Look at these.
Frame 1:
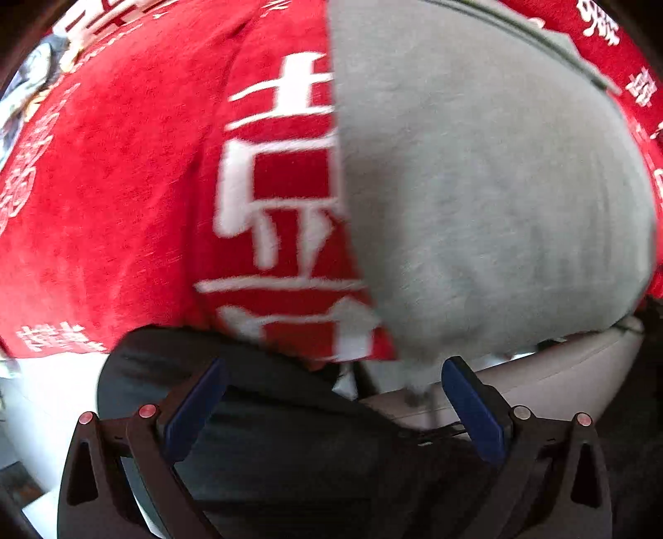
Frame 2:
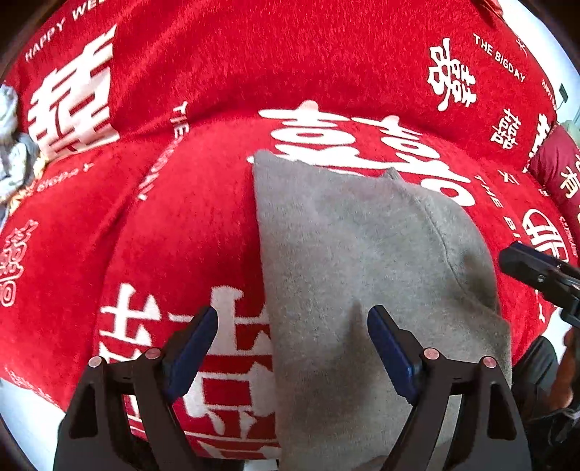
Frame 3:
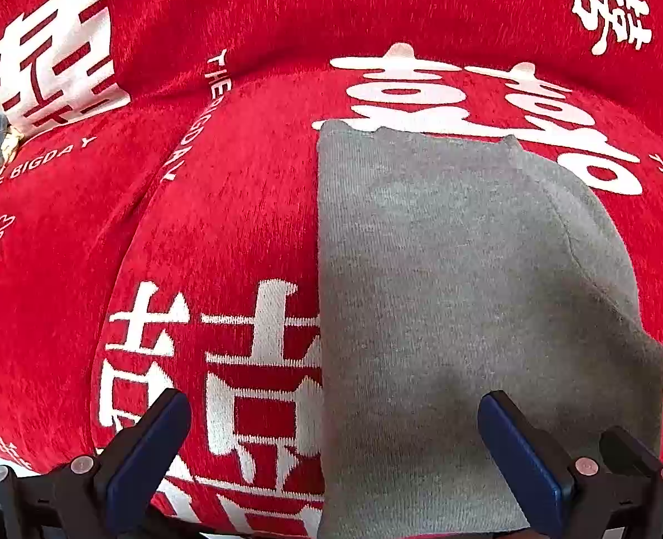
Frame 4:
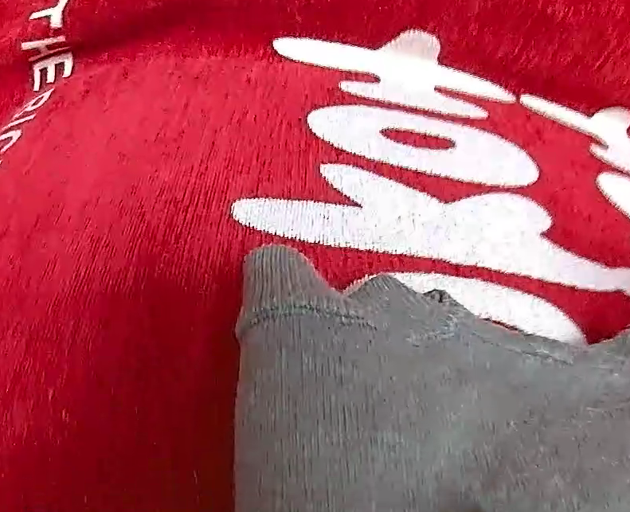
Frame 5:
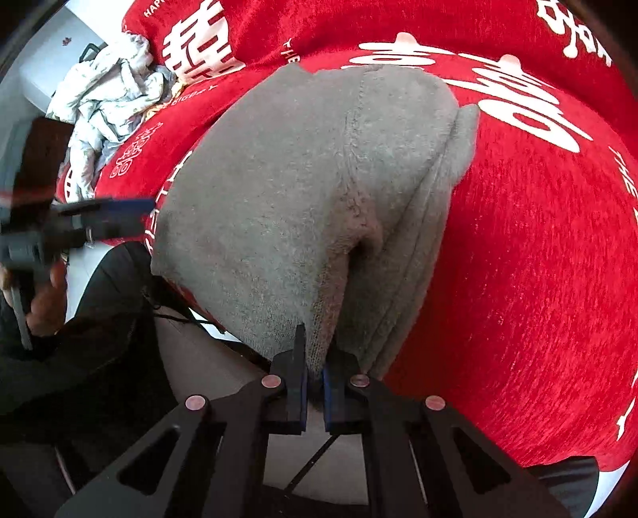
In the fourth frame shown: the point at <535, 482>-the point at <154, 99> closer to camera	The point at <535, 482>.
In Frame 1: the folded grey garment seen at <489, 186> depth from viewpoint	111 millimetres.
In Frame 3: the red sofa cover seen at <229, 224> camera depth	259 millimetres.
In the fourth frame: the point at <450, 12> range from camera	297 millimetres.
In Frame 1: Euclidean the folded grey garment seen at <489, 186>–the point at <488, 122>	41 millimetres.
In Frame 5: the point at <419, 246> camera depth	100 millimetres.
